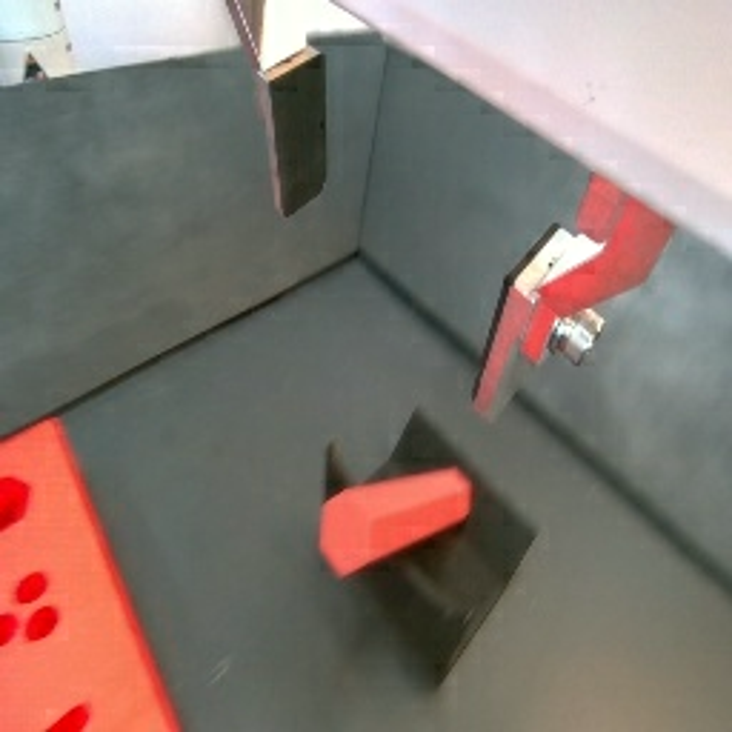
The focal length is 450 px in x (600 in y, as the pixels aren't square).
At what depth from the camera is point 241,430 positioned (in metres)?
0.400

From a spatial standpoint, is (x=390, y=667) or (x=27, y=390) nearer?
(x=390, y=667)

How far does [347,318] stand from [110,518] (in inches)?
10.77

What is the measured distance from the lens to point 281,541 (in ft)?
1.122

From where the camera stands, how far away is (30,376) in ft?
1.230

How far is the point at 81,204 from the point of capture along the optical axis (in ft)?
1.318

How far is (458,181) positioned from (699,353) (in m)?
0.271

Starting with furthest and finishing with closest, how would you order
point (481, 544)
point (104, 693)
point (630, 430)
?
point (630, 430)
point (481, 544)
point (104, 693)

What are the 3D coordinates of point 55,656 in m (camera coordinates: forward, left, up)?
(0.237, 0.161, -0.115)

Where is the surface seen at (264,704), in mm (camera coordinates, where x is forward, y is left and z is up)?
(278, 58, -158)

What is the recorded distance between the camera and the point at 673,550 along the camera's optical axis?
370 millimetres

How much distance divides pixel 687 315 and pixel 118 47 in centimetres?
93.9

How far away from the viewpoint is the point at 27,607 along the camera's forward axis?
0.249 metres

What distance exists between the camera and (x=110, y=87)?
41.9cm

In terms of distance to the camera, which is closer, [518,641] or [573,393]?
[518,641]

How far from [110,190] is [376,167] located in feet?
1.021

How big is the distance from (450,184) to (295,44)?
40.8cm

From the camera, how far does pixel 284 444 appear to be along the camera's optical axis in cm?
39.5

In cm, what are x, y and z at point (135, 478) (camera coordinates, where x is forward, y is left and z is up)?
(36.1, 18.0, -6.7)

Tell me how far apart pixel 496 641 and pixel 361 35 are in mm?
551

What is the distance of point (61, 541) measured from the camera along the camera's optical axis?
272 millimetres

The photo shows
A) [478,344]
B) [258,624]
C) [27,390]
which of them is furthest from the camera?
[478,344]

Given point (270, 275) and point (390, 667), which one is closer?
point (390, 667)
